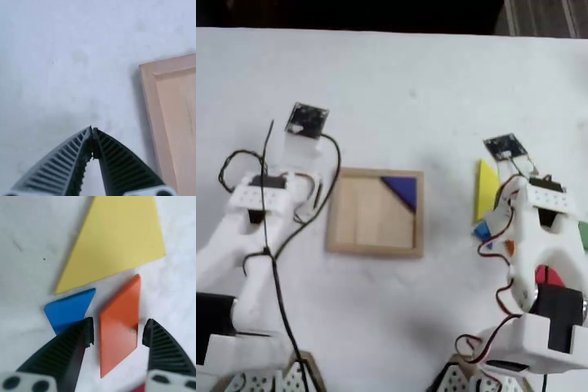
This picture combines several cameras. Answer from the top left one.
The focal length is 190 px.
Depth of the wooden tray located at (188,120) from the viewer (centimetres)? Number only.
13.5
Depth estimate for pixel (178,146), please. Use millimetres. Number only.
135
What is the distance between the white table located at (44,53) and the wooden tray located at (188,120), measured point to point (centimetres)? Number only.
11.7
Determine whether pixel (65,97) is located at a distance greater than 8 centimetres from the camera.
yes
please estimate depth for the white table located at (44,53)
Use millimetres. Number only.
146
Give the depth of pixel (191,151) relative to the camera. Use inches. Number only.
5.3
